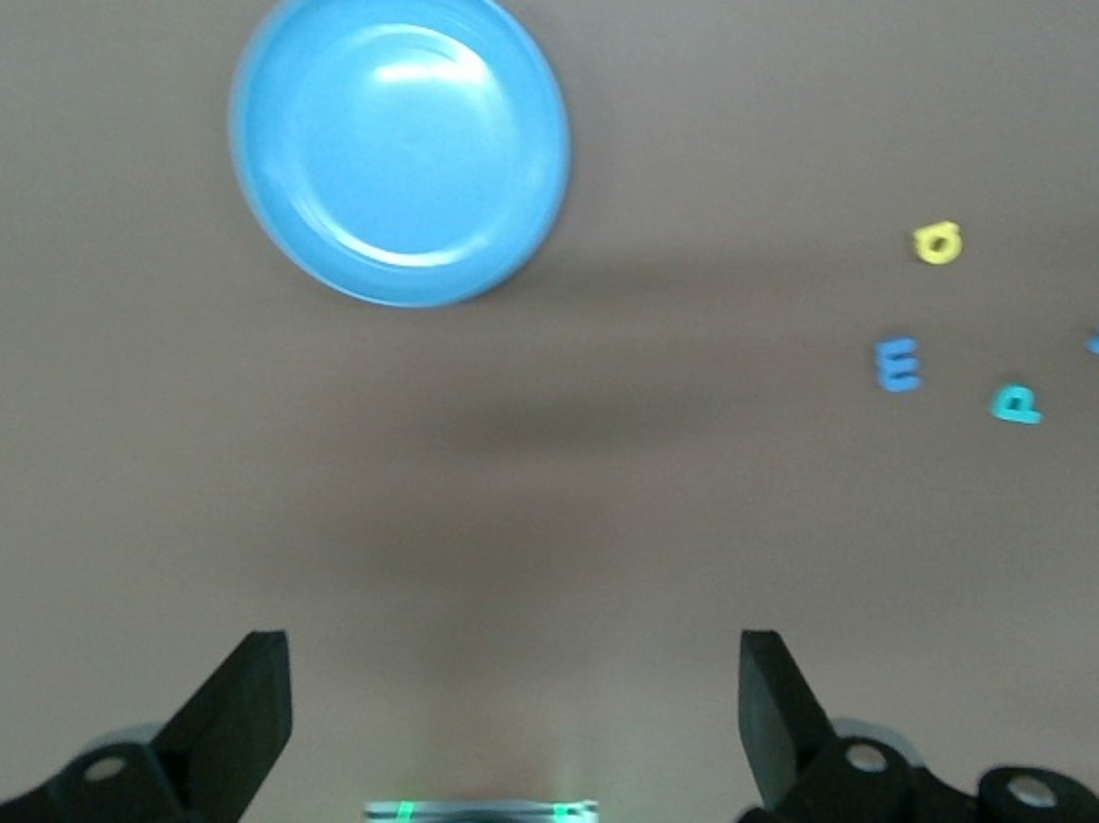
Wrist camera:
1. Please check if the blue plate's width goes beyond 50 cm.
No
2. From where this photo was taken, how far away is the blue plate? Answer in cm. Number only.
47.0
